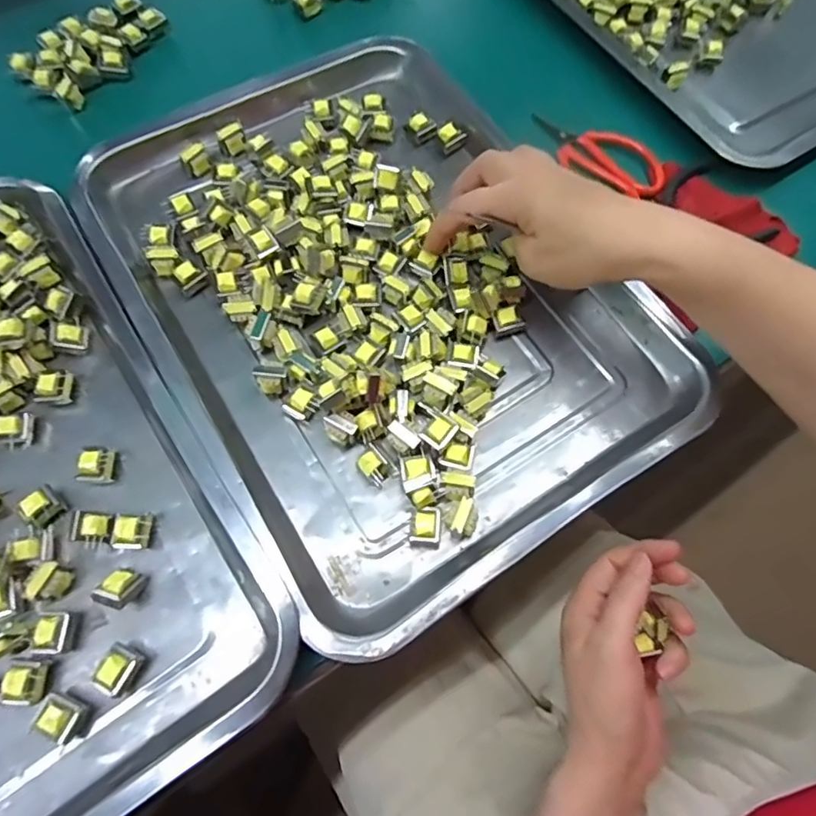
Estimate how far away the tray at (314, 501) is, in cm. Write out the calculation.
Endpoints: (256, 80), (517, 563)
Real size ≈ 35.7 cm
Size in pixels = sqrt((517 - 256)^2 + (563 - 80)^2) = 549 px
Focal length ≈ 560 px
Depth = focal length * real size / size in pixels = 560 * 35.7 / 549 = 36.4 cm
